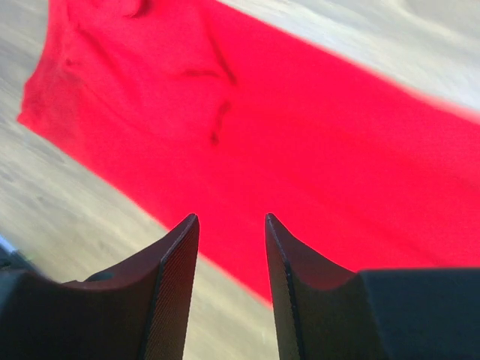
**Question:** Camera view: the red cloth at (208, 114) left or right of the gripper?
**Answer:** Left

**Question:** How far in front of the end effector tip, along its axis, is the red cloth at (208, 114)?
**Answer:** 14.8cm

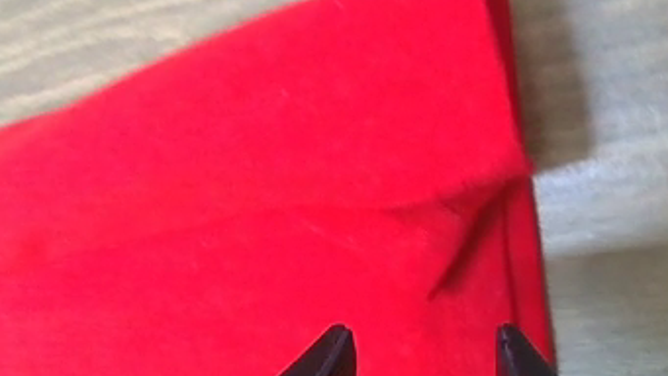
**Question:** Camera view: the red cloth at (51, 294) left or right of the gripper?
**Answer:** Left

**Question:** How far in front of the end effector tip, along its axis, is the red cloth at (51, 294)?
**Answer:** 6.9cm

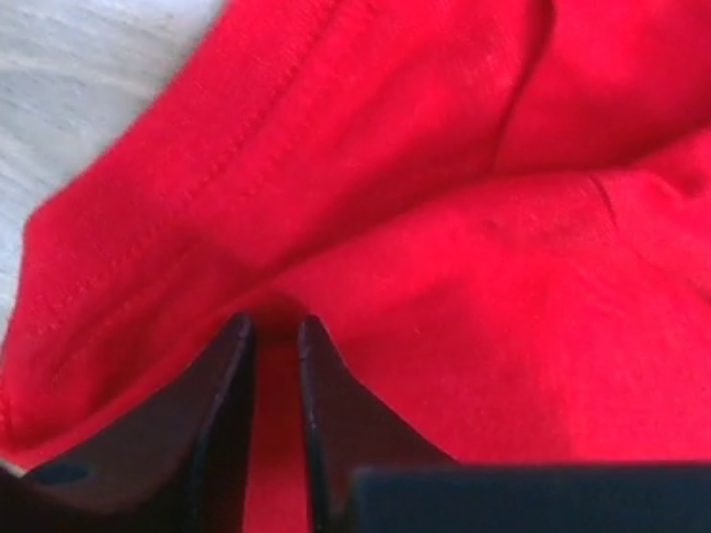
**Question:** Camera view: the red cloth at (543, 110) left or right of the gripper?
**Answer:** Right

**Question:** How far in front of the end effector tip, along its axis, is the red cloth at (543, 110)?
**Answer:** 3.2cm

